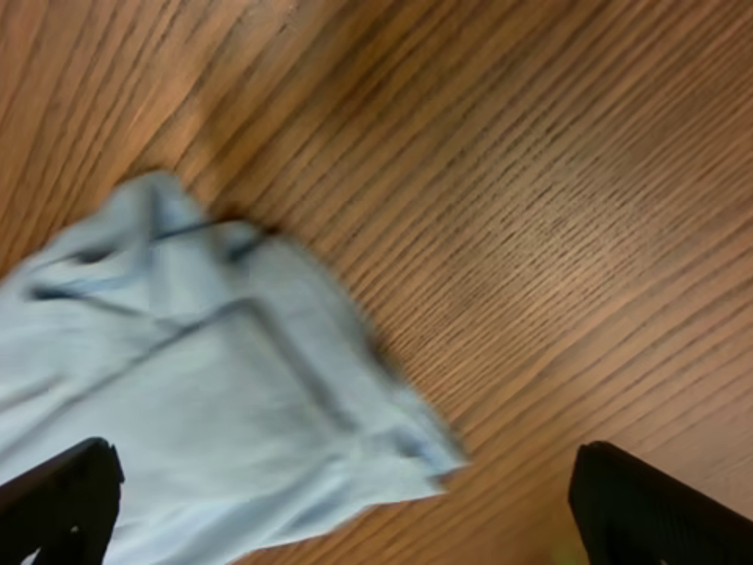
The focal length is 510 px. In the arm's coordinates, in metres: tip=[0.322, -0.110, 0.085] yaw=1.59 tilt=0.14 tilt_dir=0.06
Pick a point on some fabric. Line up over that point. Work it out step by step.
Fabric: pixel (170, 336)
Spot straight below the gripper: (345, 236)
Gap right in the picture ≈ -0.068 m
Gap up in the picture ≈ -0.044 m
Picture right, in the arm's axes = (cos(yaw), sin(yaw)) = (cos(1.59), sin(1.59)) = (-0.019, 1.000)
Picture up, in the arm's axes = (-sin(yaw), cos(yaw)) = (-1.000, -0.019)
Move = gap right × picture right + gap up × picture up = -0.068 × (-0.019, 1.000) + (-0.044) × (-1.000, -0.019) = (0.045, -0.067) m
Target = tip + move = (0.322, -0.110) + (0.045, -0.067) = (0.367, -0.177) m
Distance to move = √(0.045² + (-0.067)²) = 0.081 m
Lined up before the move (within 0.02 m)? 0.081 ≥ 0.02, so no
